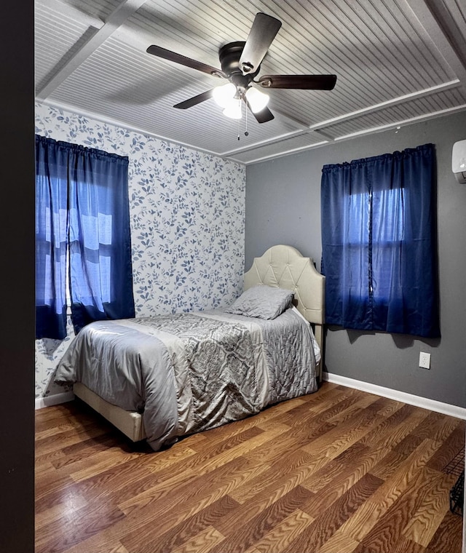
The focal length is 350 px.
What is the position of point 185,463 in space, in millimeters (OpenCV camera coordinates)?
(-285, 1121, 2111)

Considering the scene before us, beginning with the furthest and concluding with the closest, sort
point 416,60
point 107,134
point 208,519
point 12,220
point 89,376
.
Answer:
point 107,134 → point 89,376 → point 416,60 → point 208,519 → point 12,220

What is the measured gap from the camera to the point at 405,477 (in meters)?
2.00

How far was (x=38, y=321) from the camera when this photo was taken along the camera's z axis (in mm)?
2834

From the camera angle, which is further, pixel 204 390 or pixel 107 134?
pixel 107 134

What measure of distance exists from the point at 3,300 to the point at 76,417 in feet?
8.51

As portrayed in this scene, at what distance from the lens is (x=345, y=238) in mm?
3439

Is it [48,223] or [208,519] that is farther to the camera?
[48,223]

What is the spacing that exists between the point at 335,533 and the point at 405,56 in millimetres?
2594

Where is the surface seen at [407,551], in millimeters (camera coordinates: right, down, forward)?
(732, 1157, 1482)

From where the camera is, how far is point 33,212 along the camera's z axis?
1.81 feet

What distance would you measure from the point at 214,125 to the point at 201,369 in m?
2.12

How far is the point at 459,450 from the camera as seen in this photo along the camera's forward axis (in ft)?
7.50

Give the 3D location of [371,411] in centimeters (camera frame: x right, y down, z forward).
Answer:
(114, 111, 290)

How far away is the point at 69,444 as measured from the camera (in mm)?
2312

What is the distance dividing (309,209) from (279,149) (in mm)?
727

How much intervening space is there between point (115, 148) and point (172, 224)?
889mm

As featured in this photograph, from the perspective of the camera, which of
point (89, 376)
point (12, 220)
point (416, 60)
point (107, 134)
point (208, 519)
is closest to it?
point (12, 220)

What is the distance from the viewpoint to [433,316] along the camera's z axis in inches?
114

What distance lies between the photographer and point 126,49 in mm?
2078

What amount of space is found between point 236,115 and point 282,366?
2.02 meters

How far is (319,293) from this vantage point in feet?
11.6

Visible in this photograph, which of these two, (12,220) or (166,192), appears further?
(166,192)
